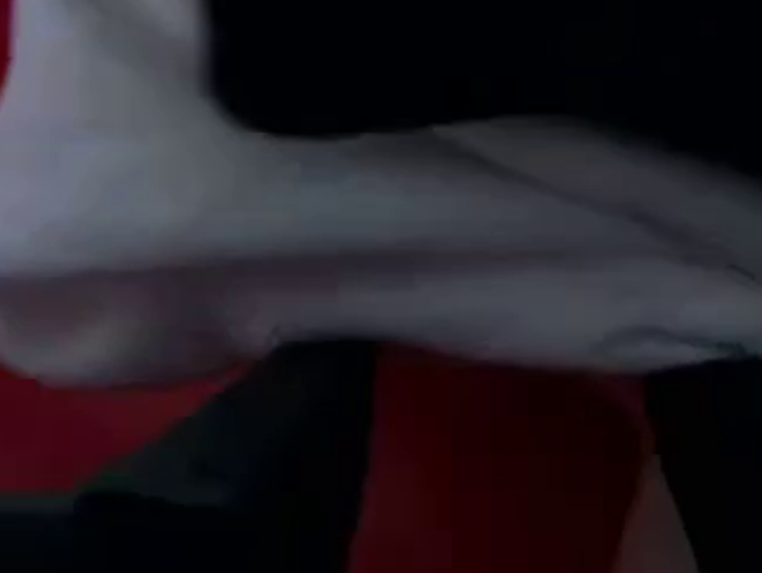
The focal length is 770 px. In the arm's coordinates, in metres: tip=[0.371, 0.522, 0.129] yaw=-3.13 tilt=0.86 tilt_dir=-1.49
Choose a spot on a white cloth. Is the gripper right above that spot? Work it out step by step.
White cloth: pixel (164, 242)
Where the gripper would land: (528, 340)
Offset right in the picture ≈ -0.040 m
Offset up in the picture ≈ 0.001 m
Picture right, in the arm's axes = (cos(yaw), sin(yaw)) = (cos(-3.13), sin(-3.13)) = (-1.000, -0.012)
Picture up, in the arm's axes = (-sin(yaw), cos(yaw)) = (0.012, -1.000)
Move = offset right × picture right + offset up × picture up = -0.040 × (-1.000, -0.012) + 0.001 × (0.012, -1.000) = (0.040, -0.001) m
Goal = tip + move = (0.371, 0.522) + (0.040, -0.001) = (0.411, 0.521) m
Distance to move = √(0.040² + (-0.001)²) = 0.040 m
Lined up (within 0.02 m)? 0.040 ≥ 0.02, so no
